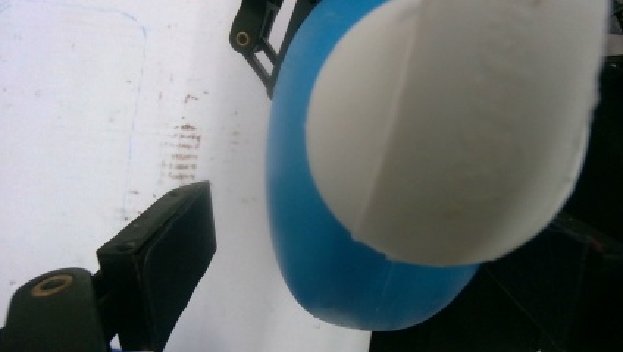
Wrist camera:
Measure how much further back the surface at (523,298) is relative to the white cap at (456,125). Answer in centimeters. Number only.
3
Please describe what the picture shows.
The picture shows a close view of a smooth, rounded blue and white object near black gripper parts, above a white surface with brownish marks and a dark area to the right.
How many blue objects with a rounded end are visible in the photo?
One blue object
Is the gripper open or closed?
The gripper appears to be open.
